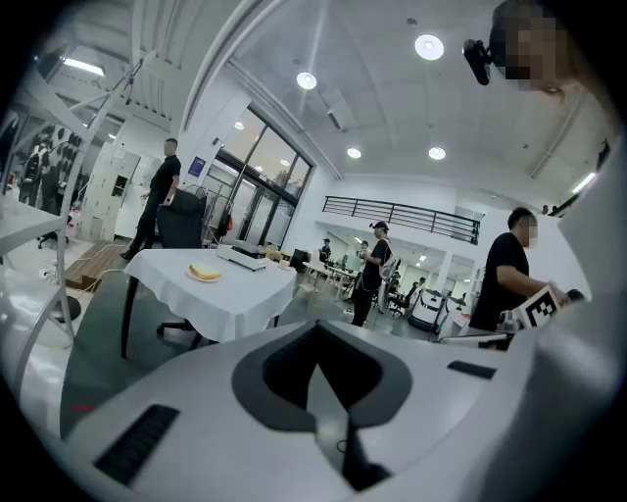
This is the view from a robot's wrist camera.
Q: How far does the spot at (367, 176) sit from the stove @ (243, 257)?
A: 6.58 m
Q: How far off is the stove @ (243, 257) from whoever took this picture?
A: 0.96 m
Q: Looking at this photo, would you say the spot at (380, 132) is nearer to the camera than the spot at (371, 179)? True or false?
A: true
